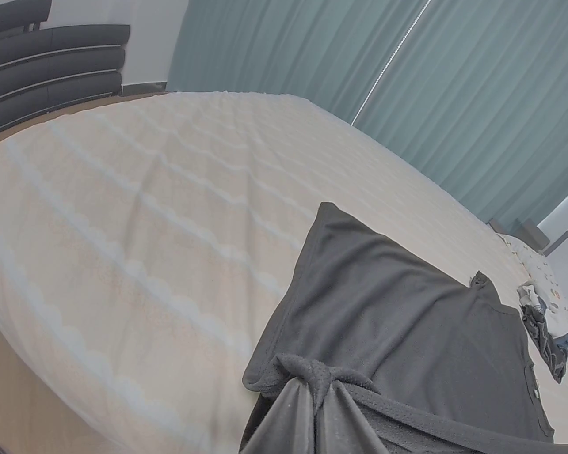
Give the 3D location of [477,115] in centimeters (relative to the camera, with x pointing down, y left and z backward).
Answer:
(-81.8, -126.6, -117.3)

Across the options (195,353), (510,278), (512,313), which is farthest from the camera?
(510,278)

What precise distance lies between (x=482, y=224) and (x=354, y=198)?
120.5 centimetres

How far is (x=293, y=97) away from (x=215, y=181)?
1.02 m

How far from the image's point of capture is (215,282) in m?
0.20

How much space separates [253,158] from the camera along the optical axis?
0.41 metres

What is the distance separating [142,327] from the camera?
0.487ft

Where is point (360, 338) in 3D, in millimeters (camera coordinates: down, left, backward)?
(107, -73, -195)

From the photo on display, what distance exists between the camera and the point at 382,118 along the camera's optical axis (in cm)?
144.8

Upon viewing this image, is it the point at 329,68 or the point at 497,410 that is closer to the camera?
the point at 497,410

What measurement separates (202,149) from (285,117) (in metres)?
0.45

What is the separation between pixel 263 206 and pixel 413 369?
0.27 m

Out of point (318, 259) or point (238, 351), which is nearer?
point (238, 351)

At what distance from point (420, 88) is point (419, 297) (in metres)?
1.59

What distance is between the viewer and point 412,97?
1310 millimetres

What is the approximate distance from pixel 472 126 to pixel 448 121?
180mm

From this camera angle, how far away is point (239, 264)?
22.7cm

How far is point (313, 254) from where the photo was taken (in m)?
0.27

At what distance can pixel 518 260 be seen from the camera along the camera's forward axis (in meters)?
0.90

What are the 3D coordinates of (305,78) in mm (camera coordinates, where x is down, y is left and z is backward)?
(-1076, -129, -1535)

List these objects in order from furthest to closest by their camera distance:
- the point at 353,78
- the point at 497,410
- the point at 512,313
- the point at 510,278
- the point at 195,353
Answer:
the point at 353,78, the point at 510,278, the point at 512,313, the point at 497,410, the point at 195,353

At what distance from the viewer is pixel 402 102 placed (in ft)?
4.43

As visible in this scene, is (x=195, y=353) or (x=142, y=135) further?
(x=142, y=135)
